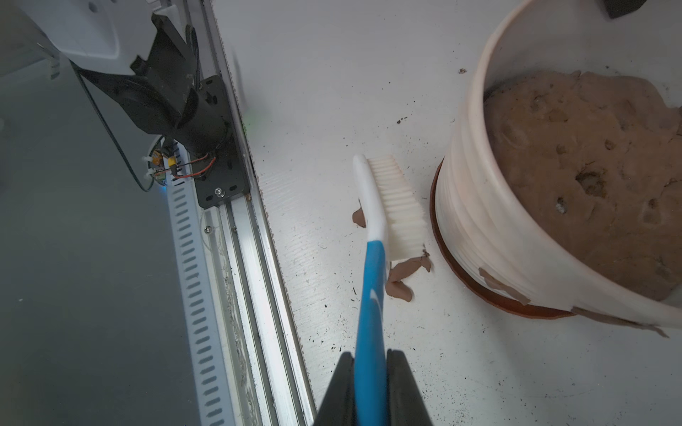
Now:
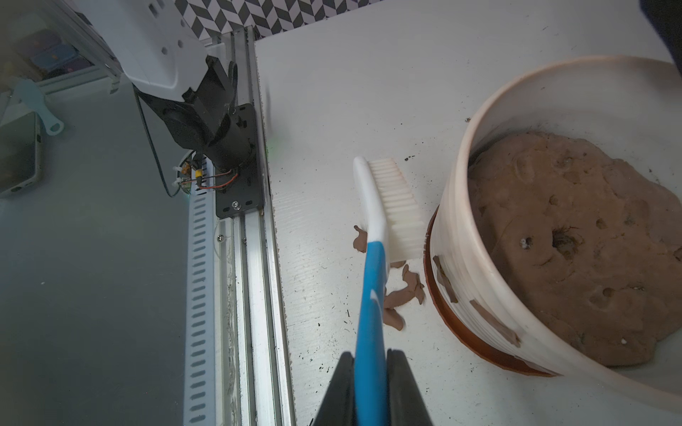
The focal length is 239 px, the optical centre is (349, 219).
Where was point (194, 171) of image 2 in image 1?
[166, 160]
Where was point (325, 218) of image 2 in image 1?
[319, 195]
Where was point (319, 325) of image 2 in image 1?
[325, 306]
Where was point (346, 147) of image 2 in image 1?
[333, 114]
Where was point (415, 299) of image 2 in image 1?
[422, 269]
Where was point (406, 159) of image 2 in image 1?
[398, 122]
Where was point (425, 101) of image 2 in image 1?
[414, 53]
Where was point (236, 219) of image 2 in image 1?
[221, 208]
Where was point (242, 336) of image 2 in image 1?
[247, 327]
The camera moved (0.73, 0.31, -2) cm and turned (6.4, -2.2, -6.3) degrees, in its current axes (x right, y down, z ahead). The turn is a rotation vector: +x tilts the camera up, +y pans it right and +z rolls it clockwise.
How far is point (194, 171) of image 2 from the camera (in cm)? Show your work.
In image 1: (166, 160)
Lens distortion: small
Corrected for the turn = (166, 160) rotated by (-6.4, 2.2, 6.3) degrees = (190, 171)
Disparity in x = 190 - 194 = -4 px, too small to triangulate
Depth by eye: about 38.3 cm
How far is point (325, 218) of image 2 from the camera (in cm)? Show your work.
In image 1: (319, 195)
Lens distortion: small
Corrected for the turn = (319, 195) rotated by (-6.4, 2.2, 6.3) degrees = (330, 219)
Disparity in x = 330 - 325 = 5 px, too small to triangulate
Depth by eye: about 33.4 cm
